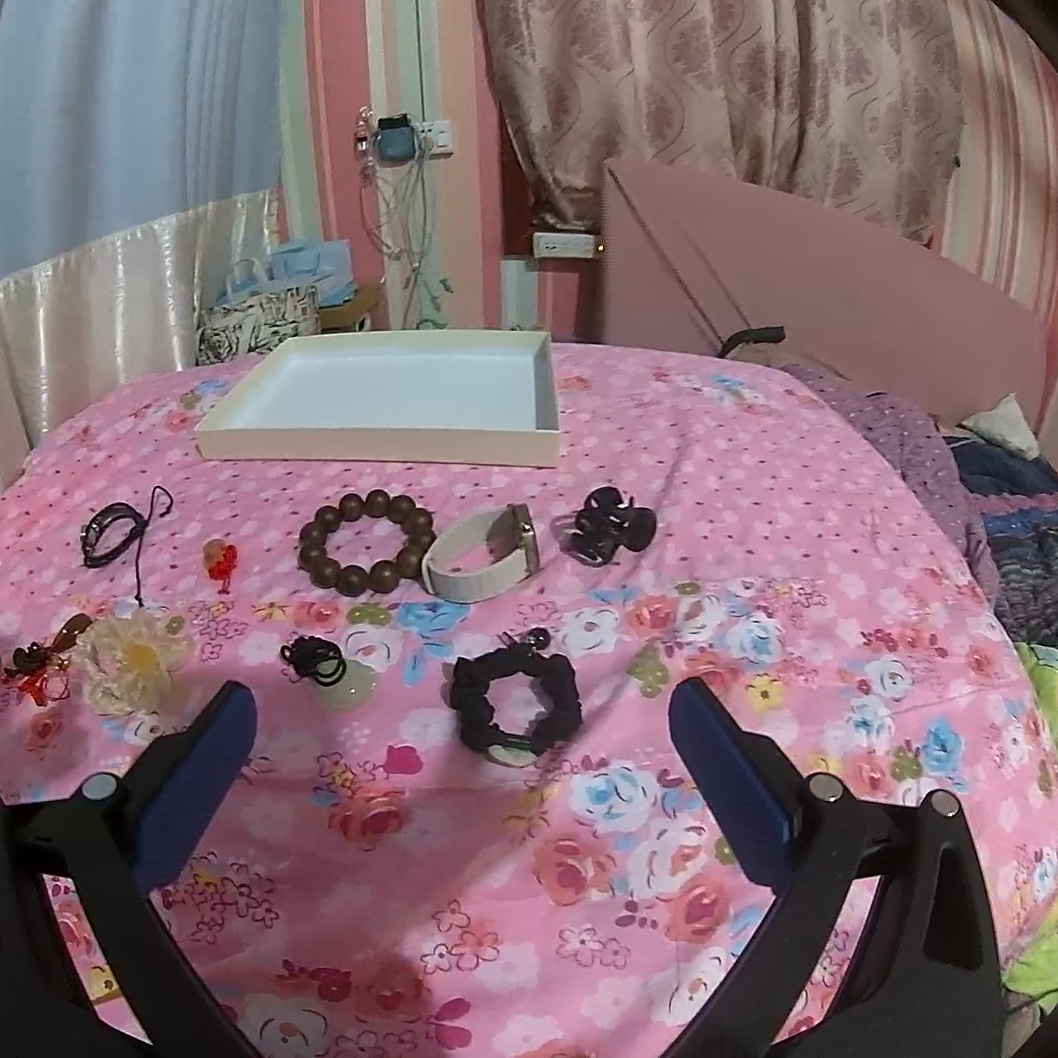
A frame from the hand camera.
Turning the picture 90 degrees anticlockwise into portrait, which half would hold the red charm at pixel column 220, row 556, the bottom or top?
bottom
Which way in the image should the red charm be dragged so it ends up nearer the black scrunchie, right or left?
right
